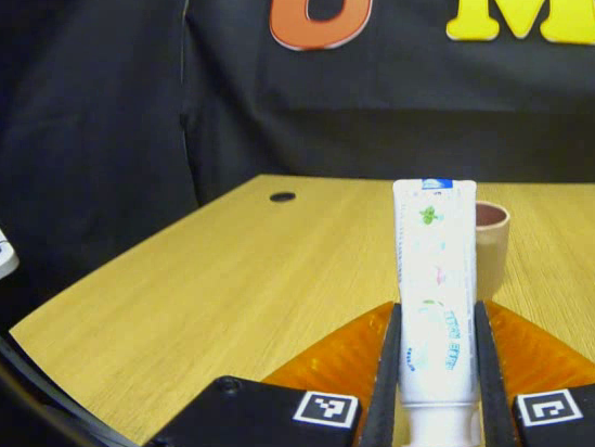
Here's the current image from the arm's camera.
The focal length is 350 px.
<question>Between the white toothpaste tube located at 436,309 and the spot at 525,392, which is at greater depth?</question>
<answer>The white toothpaste tube located at 436,309</answer>
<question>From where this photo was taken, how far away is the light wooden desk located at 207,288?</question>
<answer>39.1cm</answer>
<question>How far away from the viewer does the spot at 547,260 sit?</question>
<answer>31.8cm</answer>
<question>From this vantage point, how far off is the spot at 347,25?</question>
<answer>60.1cm</answer>
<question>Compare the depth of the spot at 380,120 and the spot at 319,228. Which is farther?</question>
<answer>The spot at 380,120</answer>
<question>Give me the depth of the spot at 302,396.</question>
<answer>7.9cm</answer>
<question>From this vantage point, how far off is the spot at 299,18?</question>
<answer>63.6cm</answer>
